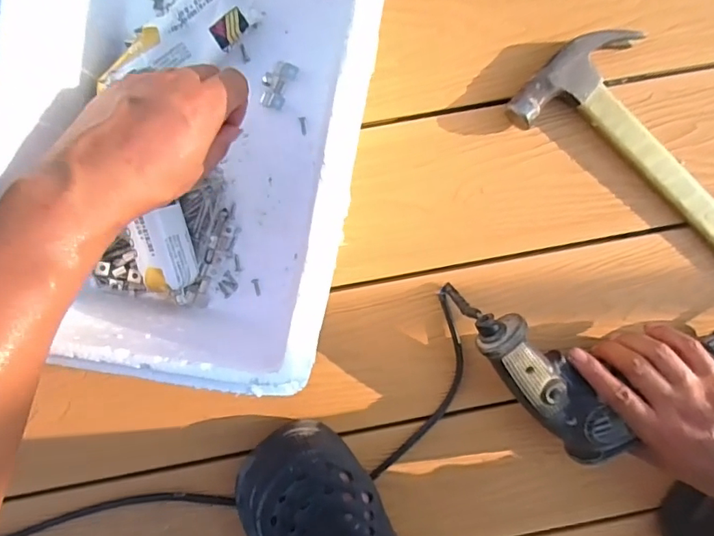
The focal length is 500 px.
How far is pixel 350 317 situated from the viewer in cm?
48.6

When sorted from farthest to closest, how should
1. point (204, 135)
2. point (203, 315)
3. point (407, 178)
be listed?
point (407, 178), point (203, 315), point (204, 135)

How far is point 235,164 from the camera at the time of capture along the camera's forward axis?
438 mm

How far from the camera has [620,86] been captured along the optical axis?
0.495m

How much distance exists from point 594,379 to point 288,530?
30.0cm

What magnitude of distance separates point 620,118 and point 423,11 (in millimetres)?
202

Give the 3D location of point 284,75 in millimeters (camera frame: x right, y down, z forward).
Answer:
(-64, -167, 429)

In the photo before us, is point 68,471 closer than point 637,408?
No

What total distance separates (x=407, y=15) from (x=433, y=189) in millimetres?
158

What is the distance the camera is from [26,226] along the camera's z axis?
0.803 feet

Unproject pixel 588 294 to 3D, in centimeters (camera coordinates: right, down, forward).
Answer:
(22.9, 2.6, 51.2)

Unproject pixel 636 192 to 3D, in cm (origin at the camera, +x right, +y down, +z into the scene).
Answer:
(26.7, -7.3, 49.9)

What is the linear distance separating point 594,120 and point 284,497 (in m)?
0.438

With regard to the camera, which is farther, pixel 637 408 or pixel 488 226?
pixel 488 226

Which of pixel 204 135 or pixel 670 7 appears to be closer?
pixel 204 135

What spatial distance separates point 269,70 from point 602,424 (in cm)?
43.0

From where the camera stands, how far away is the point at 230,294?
0.448 m

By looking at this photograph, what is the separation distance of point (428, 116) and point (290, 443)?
12.89 inches

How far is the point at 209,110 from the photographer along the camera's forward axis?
0.993 ft

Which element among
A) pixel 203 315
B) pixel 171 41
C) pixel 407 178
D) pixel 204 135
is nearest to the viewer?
pixel 204 135

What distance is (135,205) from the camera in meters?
0.284

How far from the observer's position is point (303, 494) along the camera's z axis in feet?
1.433

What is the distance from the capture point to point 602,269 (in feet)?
1.680
